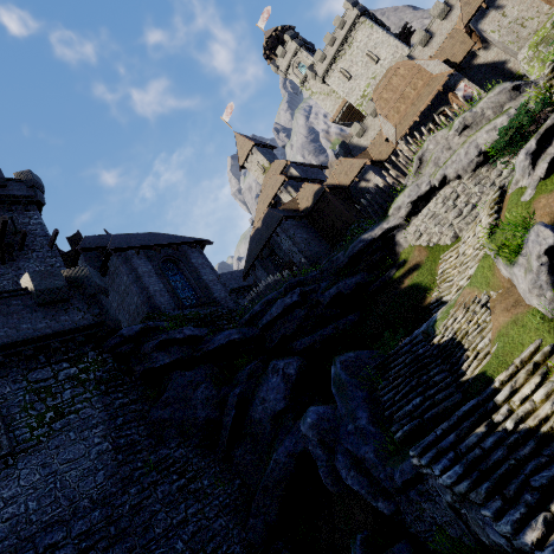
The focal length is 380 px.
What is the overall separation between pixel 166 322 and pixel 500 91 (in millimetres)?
20297

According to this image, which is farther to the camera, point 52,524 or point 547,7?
point 547,7

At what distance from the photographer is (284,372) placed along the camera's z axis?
57.9 ft

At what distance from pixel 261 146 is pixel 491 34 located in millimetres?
29029

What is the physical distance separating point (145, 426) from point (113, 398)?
1.86 meters

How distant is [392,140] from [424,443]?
25511mm

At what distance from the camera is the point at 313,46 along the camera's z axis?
62.6m

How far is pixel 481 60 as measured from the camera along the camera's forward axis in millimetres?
26002

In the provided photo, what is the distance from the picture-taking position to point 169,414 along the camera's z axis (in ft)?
58.0

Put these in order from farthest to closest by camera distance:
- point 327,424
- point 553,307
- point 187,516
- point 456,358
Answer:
point 187,516 → point 327,424 → point 456,358 → point 553,307

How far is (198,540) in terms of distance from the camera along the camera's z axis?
14910 millimetres

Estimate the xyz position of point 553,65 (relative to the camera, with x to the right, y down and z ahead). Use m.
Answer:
(9.55, -7.30, 11.80)

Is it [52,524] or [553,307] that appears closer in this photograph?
[553,307]

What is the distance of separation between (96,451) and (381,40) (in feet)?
177

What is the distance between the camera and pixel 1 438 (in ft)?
48.3

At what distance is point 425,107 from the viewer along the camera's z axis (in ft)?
85.5

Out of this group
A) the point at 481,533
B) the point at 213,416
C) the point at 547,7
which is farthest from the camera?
the point at 547,7

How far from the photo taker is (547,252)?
845 centimetres

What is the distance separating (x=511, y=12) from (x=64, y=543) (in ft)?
114

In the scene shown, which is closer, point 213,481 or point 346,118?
point 213,481

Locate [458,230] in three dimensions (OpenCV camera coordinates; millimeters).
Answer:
(9152, -2395, 18228)

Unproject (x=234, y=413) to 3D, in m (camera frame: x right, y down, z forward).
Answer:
(-1.77, 5.96, 17.62)

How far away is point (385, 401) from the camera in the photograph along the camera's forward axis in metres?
12.2
